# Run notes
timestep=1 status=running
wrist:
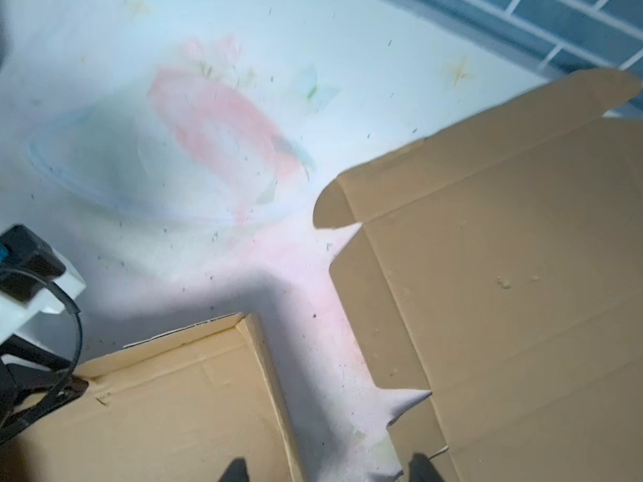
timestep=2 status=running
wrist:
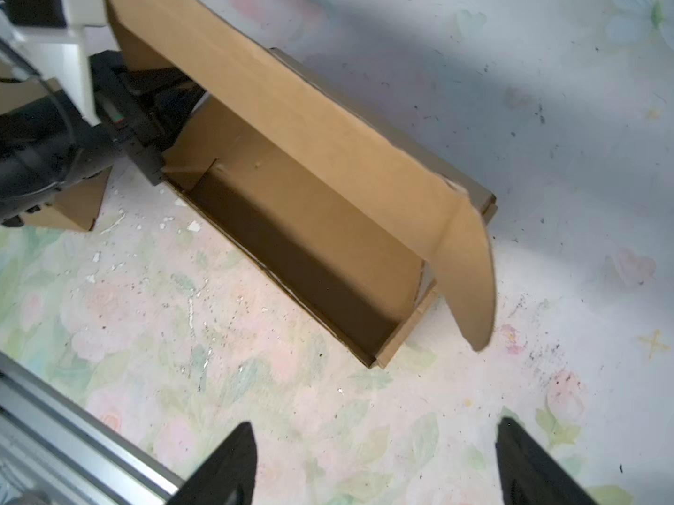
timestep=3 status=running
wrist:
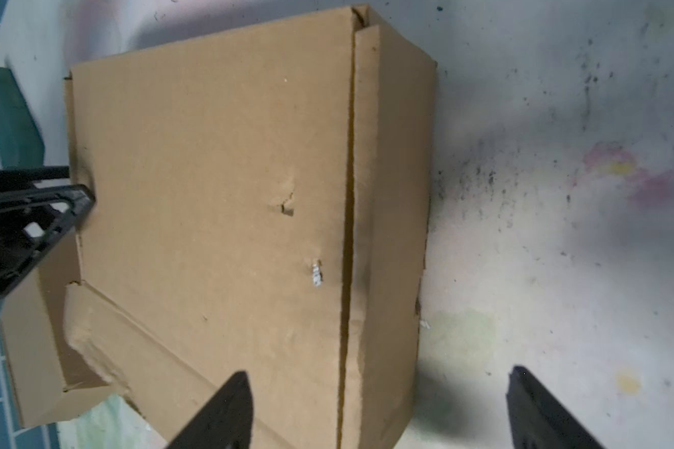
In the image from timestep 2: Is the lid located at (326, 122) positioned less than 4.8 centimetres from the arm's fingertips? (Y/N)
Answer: N
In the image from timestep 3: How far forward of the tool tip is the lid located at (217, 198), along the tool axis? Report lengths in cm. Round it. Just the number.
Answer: 8
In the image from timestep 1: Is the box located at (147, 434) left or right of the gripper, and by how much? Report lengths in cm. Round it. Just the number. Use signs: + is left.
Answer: 16
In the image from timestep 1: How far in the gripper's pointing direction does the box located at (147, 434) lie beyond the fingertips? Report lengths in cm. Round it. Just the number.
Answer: 16
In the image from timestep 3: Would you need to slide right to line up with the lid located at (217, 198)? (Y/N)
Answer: N
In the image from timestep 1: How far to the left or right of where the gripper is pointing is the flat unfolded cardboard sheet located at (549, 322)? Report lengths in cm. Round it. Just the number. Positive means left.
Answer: -22
